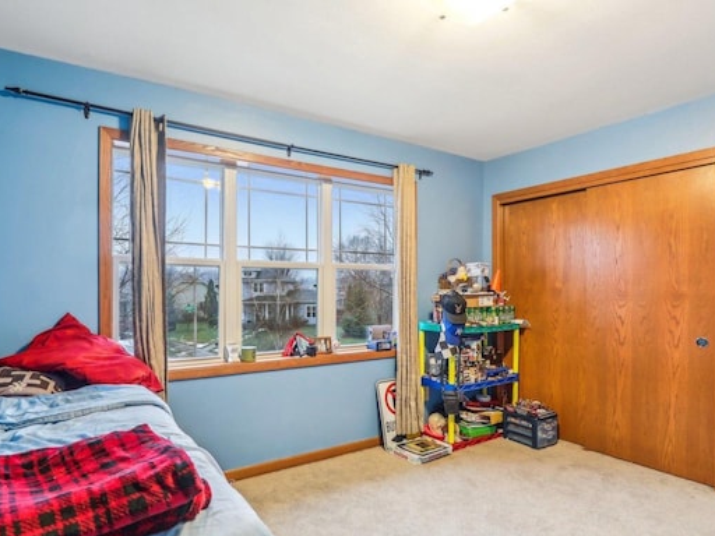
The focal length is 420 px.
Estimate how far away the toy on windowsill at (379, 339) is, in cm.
352.5
